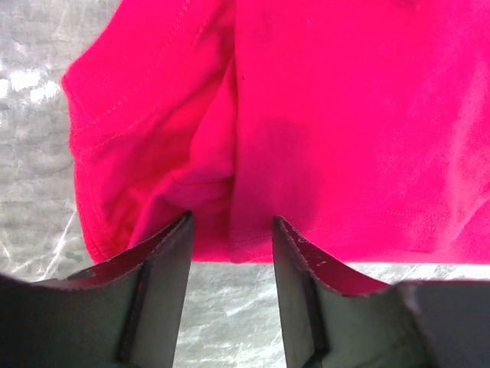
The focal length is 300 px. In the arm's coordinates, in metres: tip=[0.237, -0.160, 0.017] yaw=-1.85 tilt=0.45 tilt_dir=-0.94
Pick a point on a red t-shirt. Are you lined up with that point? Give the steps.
Red t-shirt: at (335, 116)
Going straight down, the gripper lands at: (232, 221)
Gap right in the image: about 0.048 m
Gap up in the image: about 0.049 m
Image right, in the arm's axes = (cos(yaw), sin(yaw)) = (cos(-1.85), sin(-1.85)) = (-0.276, -0.961)
Image up, in the arm's axes = (-sin(yaw), cos(yaw)) = (0.961, -0.276)
Move = gap right * image right + gap up * image up = 0.048 * (-0.276, -0.961) + 0.049 * (0.961, -0.276) = (0.034, -0.060) m
New position = tip + move = (0.237, -0.160) + (0.034, -0.060) = (0.271, -0.220) m
Length of the move = sqrt(0.034^2 + (-0.060)^2) = 0.069 m
Lined up (within 0.02 m)? 0.069 >= 0.02, so no
